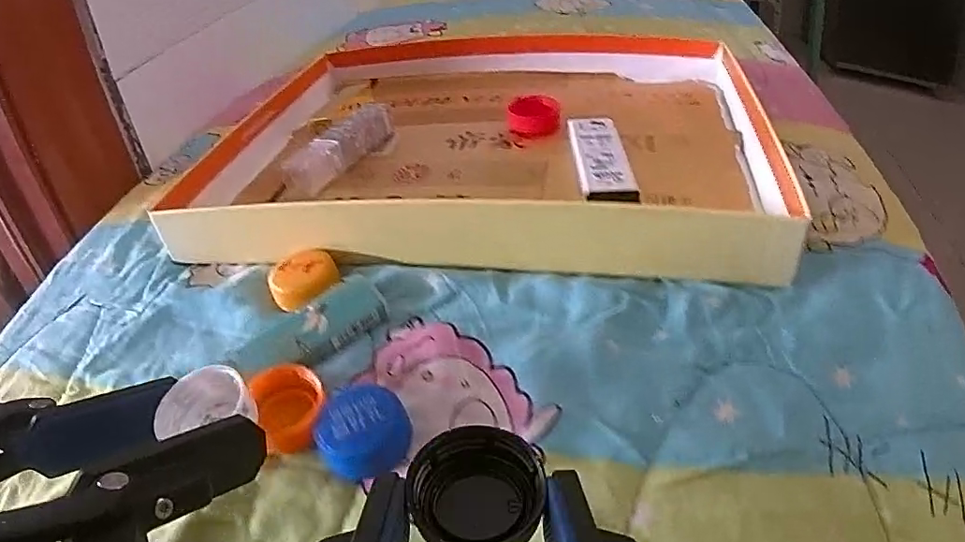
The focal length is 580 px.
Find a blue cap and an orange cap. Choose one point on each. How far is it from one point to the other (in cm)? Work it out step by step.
Blue cap: pixel (362, 435), depth ≈ 16.8 cm
Orange cap: pixel (289, 393), depth ≈ 19.4 cm
Offset across the image ≈ 3.3 cm
Depth offset = 19.4 - 16.8 = 2.6 cm
Distance = sqrt(offset across the image^2 + depth offset^2) = sqrt(3.3^2 + 2.6^2) = 4.2 cm
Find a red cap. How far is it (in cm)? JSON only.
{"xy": [529, 114], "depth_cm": 32.3}
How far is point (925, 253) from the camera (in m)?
0.214
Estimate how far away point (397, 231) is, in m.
0.229
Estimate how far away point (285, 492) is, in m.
0.170
